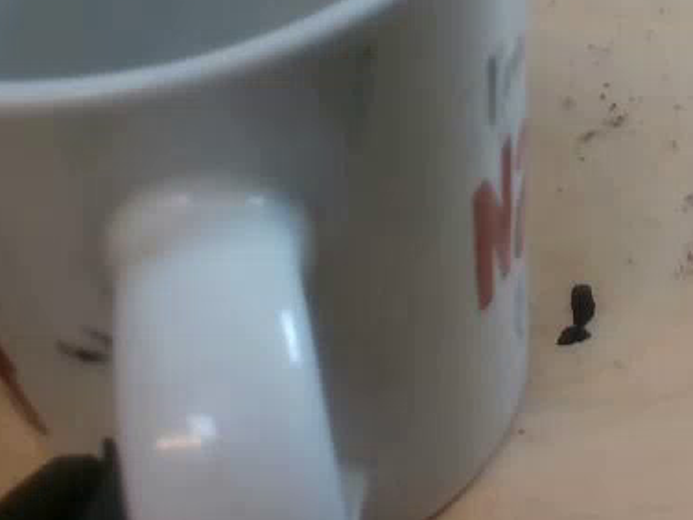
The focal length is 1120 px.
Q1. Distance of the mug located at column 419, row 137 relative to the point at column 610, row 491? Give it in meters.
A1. About 0.079 m

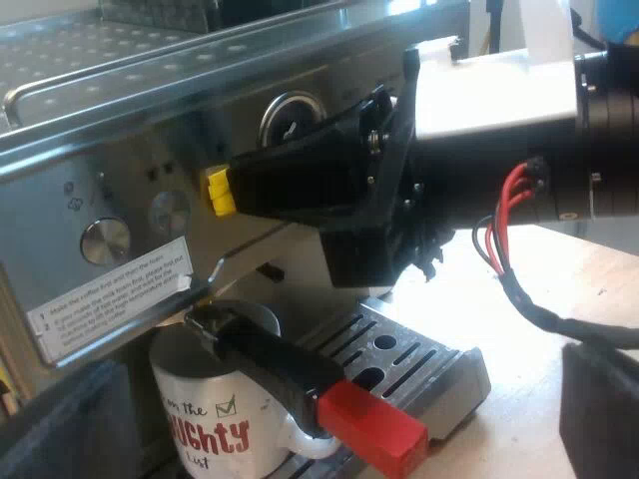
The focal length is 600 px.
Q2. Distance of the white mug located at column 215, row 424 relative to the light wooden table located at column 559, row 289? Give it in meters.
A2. About 0.413 m

